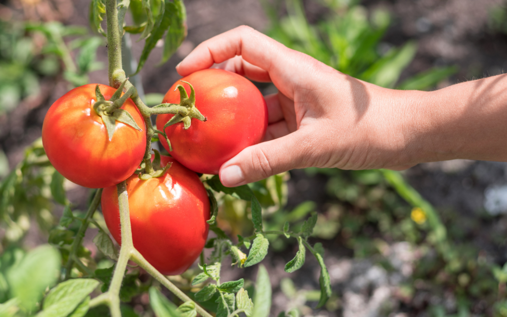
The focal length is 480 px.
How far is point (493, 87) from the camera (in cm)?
34.0
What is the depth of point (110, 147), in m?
0.265
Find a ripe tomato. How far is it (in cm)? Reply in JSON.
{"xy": [164, 217], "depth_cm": 29.4}
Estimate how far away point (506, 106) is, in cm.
33.5
